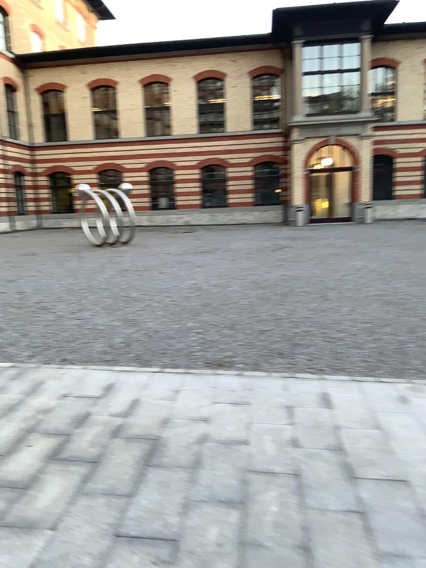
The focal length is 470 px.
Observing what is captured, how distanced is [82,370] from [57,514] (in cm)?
207

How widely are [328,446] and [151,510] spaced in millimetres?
1207

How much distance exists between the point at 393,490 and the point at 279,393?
1.39 m

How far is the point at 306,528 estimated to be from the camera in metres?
2.23

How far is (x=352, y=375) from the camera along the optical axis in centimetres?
426

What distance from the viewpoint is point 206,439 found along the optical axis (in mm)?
3072

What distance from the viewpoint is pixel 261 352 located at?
15.8ft

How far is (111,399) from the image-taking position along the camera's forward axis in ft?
12.1

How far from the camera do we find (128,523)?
2.27 metres

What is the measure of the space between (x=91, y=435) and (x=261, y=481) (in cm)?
119

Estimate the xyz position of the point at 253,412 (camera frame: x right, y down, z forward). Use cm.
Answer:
(30, 99, 346)

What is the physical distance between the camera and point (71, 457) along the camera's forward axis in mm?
2859

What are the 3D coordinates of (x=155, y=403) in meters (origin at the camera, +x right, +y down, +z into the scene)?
(-0.44, 0.97, 3.61)

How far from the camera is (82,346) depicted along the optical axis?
195 inches

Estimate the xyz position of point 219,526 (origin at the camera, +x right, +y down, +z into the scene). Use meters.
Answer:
(0.04, 1.19, 2.26)

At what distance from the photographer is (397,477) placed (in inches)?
104
